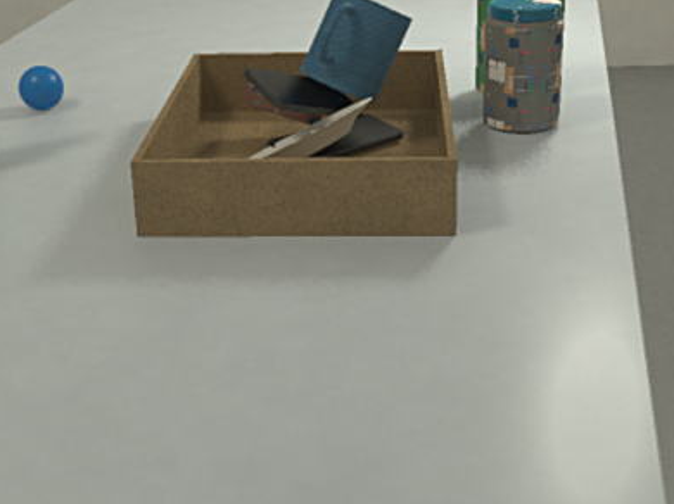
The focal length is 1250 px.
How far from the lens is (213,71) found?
4.948 feet

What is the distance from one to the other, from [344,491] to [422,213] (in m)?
0.417

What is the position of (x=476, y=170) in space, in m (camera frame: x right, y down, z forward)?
(0.147, -0.087, 1.322)

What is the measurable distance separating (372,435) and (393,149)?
590mm

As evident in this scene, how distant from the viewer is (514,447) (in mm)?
826

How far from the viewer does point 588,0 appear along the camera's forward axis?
2.063 metres

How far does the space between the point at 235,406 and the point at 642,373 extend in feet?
0.970

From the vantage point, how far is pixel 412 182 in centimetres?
113.8

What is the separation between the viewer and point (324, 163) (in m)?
1.134

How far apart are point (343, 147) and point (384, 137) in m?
0.055

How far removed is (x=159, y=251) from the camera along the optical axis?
1.140 metres

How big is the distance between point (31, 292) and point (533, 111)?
62.6 centimetres

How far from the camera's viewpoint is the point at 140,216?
116.3cm

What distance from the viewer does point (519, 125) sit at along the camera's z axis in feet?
4.650

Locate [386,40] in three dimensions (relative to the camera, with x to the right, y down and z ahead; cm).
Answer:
(5.3, -22.6, 133.0)

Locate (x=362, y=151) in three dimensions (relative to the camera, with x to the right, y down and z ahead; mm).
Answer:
(28, -111, 1370)

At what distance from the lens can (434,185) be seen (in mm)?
1139
